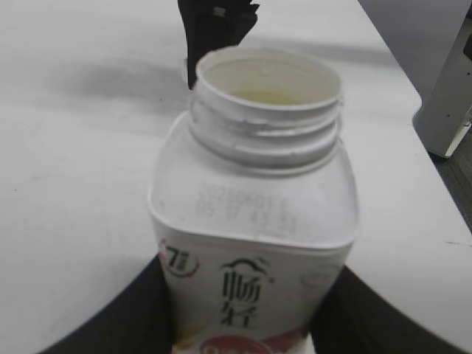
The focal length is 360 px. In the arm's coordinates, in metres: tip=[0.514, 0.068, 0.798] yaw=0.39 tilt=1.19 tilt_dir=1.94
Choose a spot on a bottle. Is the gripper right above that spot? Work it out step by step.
Bottle: pixel (264, 279)
Going straight down, the gripper lands at: (234, 334)
Gap right in the image ≈ 0.001 m
Gap up in the image ≈ -0.021 m (measured parallel to the ground, though from here the point appears above the landing spot)
Image right, in the arm's axes = (cos(yaw), sin(yaw)) = (cos(0.39), sin(0.39)) = (0.925, 0.380)
Image up, in the arm's axes = (-sin(yaw), cos(yaw)) = (-0.380, 0.925)
Move = gap right × image right + gap up × image up = 0.001 × (0.925, 0.380) + (-0.021) × (-0.380, 0.925) = (0.009, -0.019) m
Goal = tip + move = (0.514, 0.068) + (0.009, -0.019) = (0.523, 0.049) m
Distance to move = √(0.009² + (-0.019)²) = 0.021 m
Lined up (within 0.02 m)? 0.021 ≥ 0.02, so no
